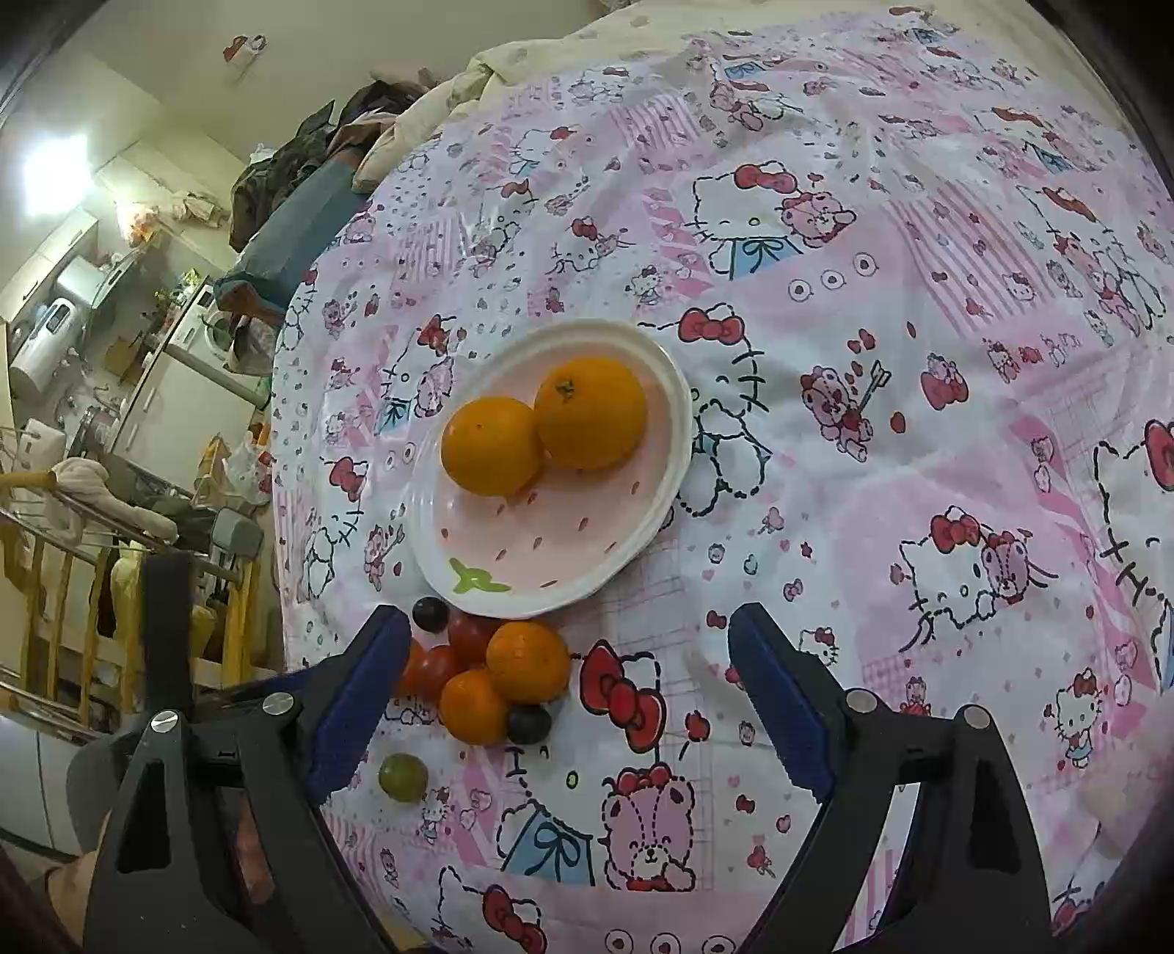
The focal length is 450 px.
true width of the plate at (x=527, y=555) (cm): 19.2
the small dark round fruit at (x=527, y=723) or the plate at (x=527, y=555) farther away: plate
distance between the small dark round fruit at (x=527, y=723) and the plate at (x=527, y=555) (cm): 9.9
